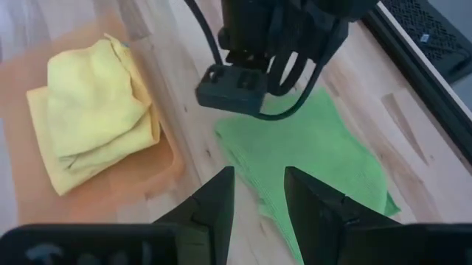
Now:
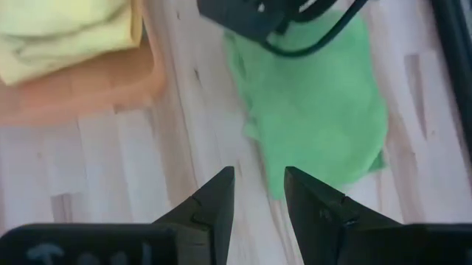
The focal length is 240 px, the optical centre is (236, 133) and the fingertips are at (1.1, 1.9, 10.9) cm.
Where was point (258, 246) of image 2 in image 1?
out of view
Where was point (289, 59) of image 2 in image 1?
[273, 129]
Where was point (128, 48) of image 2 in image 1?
[151, 145]
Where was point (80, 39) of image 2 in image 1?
[114, 146]
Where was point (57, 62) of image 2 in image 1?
[97, 168]
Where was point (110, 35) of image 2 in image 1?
[137, 139]
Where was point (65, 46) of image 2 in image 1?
[103, 154]
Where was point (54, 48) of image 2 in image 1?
[94, 157]
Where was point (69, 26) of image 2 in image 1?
[105, 139]
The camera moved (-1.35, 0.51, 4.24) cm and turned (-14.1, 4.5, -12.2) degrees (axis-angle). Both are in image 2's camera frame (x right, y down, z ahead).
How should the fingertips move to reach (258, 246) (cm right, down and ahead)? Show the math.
Same point in image 1: out of view, so can't triangulate
Depth ≈ 27.2 cm
Right of the camera = (x - centre x) · depth / focal length = (258 - 236) · 27.2 / 240 = 2.5 cm
Down from the camera = (y - centre y) · depth / focal length = (246 - 133) · 27.2 / 240 = 12.8 cm
Offset = (right, down, depth) - fingertips = (2.5, 12.8, 27.2) - (1.1, 1.9, 10.9) = (1.4, 10.9, 16.3) cm
Would closing now pinch that exact spot? no
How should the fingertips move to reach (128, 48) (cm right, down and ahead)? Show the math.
Same point in image 1: (151, 145)
Lens distortion: small
Without the rotation = (151, 145) rotated by (14.1, -4.5, 12.2) degrees = (132, 63)
Shift in y = 63 - 48 = 15 px
Pixels from centre = 63 - 133 = -70 px
Depth = (focal length · move down - pixels from centre · move ahead) / shift = (240 · 0.51 - (-70) · 4.24) / 15 = (122.4 - (-296.8)) / 15 = 419.2 / 15 = 27.9 cm
Right of the camera ≈ -12.7 cm
Down from the camera ≈ -10.0 cm
Offset = (right, down, depth) - fingertips = (-12.7, -10.0, 27.9) - (1.1, 1.9, 10.9) = (-13.8, -11.9, 17.0) cm
Would closing now pinch that exact spot? no
